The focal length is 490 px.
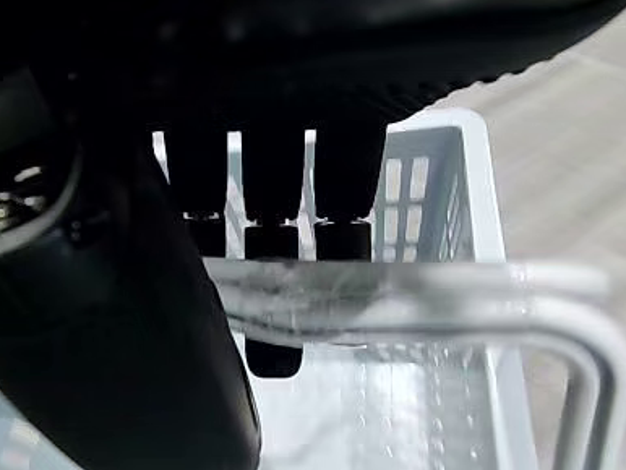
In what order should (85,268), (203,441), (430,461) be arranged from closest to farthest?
(85,268)
(203,441)
(430,461)

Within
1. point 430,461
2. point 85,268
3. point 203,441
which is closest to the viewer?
point 85,268

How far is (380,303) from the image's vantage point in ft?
0.28

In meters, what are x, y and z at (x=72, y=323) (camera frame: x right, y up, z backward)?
(-0.031, -0.011, -0.058)

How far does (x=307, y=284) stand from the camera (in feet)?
0.29

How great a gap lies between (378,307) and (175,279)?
0.123ft

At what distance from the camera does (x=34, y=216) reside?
5.2 cm

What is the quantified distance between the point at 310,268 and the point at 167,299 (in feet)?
0.11

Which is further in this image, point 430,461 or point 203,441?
point 430,461

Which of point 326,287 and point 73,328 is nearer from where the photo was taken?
point 73,328

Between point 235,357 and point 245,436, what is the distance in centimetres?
1.5

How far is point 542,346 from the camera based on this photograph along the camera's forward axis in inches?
3.61

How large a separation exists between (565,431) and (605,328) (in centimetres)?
3.0

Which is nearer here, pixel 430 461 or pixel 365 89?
pixel 365 89

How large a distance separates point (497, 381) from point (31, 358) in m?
0.22

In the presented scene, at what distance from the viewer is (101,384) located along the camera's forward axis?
64mm

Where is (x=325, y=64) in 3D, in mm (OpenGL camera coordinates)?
(1, 19, -57)

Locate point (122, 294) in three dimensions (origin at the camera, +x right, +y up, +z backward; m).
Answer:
(-0.024, -0.007, -0.059)

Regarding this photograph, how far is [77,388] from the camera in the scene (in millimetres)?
63

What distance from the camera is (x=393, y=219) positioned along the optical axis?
400mm

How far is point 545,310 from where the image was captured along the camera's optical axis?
88mm

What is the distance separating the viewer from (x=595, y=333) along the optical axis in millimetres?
95

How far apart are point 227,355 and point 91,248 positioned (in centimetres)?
3.1
